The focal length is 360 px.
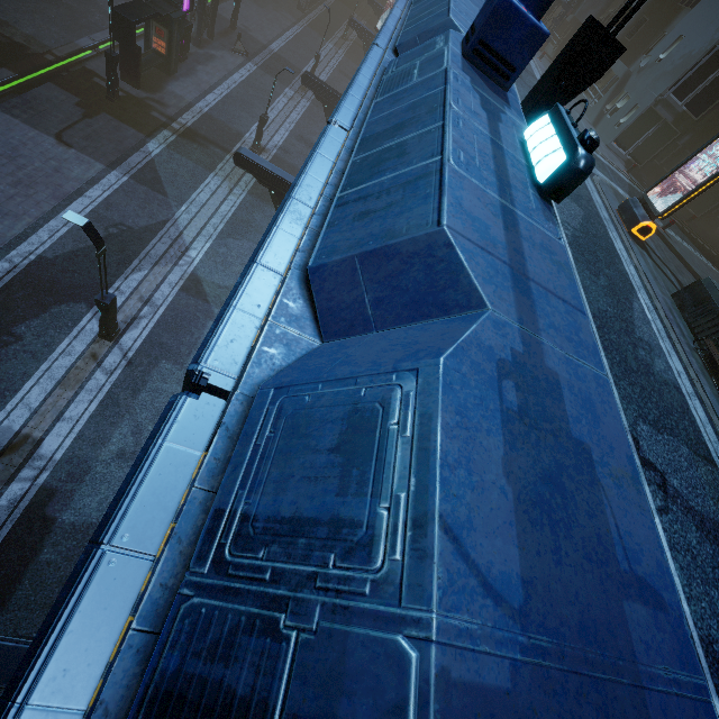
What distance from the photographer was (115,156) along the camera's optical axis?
19.1m

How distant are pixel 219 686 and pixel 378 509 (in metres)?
0.66

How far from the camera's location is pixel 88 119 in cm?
1942

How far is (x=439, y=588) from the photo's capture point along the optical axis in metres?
0.97

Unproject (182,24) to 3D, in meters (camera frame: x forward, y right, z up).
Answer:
(23.23, -11.44, 21.67)

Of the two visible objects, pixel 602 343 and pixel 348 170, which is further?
pixel 602 343

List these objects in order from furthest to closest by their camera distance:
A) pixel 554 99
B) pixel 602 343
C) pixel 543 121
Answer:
pixel 602 343 > pixel 554 99 > pixel 543 121

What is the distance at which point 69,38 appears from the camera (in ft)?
76.6

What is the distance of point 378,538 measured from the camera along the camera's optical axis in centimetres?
110

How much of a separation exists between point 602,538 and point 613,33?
6.88 meters

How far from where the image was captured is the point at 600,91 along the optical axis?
2438 centimetres

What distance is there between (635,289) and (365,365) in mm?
11762

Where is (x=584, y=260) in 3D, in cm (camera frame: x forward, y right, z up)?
(932, 584, 258)

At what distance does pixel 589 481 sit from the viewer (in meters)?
1.51

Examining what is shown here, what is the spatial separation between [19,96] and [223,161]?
31.9 ft

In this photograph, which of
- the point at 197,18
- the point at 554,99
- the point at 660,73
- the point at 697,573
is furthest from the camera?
the point at 197,18

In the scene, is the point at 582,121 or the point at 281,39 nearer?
the point at 582,121

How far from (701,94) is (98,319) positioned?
32.0 metres

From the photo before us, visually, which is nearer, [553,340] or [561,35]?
[553,340]

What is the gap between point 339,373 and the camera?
163 cm

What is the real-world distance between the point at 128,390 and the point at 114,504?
1345 centimetres

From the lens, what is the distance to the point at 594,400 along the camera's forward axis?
6.13ft

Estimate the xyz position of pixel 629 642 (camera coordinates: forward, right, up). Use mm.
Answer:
(1190, 895, -936)
